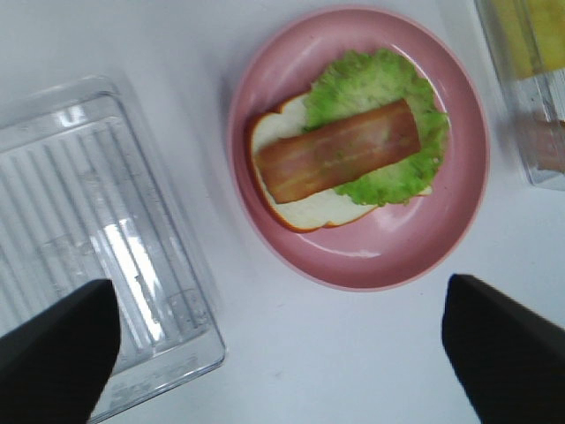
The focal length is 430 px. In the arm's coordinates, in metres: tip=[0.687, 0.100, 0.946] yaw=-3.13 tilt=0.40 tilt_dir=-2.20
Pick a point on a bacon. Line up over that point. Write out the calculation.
Bacon: at (324, 158)
Going straight down, the gripper lands at: (205, 220)
Error right in the picture ≈ 0.081 m
Error up in the picture ≈ 0.047 m
Picture right, in the arm's axes = (cos(yaw), sin(yaw)) = (cos(-3.13), sin(-3.13)) = (-1.000, -0.012)
Picture up, in the arm's axes = (-sin(yaw), cos(yaw)) = (0.012, -1.000)
Move = error right × picture right + error up × picture up = 0.081 × (-1.000, -0.012) + 0.047 × (0.012, -1.000) = (-0.080, -0.048) m
Goal = tip + move = (0.687, 0.100) + (-0.080, -0.048) = (0.607, 0.052) m
Distance to move = √((-0.080)² + (-0.048)²) = 0.093 m
Lined up already (within 0.02 m)? 0.093 ≥ 0.02, so no
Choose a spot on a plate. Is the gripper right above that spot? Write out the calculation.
Plate: at (381, 251)
Going straight down, the gripper lands at: (205, 220)
Error right in the picture ≈ 0.143 m
Error up in the picture ≈ -0.027 m
Picture right, in the arm's axes = (cos(yaw), sin(yaw)) = (cos(-3.13), sin(-3.13)) = (-1.000, -0.012)
Picture up, in the arm's axes = (-sin(yaw), cos(yaw)) = (0.012, -1.000)
Move = error right × picture right + error up × picture up = 0.143 × (-1.000, -0.012) + (-0.027) × (0.012, -1.000) = (-0.143, 0.025) m
Goal = tip + move = (0.687, 0.100) + (-0.143, 0.025) = (0.544, 0.125) m
Distance to move = √((-0.143)² + 0.025²) = 0.145 m
Lined up (within 0.02 m)? 0.145 ≥ 0.02, so no
